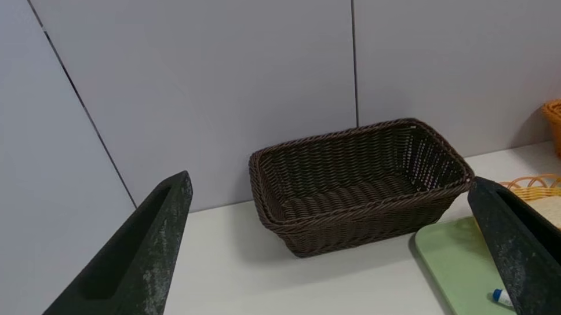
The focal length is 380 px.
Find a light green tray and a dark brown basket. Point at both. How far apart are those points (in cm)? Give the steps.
Light green tray: pixel (451, 246), depth ≈ 52.8 cm
Dark brown basket: pixel (353, 185), depth ≈ 65.9 cm
Difference across the image ≈ 15.1 cm
Depth difference = 65.9 - 52.8 = 13.1 cm
Distance = √(difference across the image² + depth difference²) = √(15.1² + 13.1²) = 20.0 cm
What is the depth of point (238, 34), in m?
0.51
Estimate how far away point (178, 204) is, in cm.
11.2
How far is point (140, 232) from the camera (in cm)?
9.3
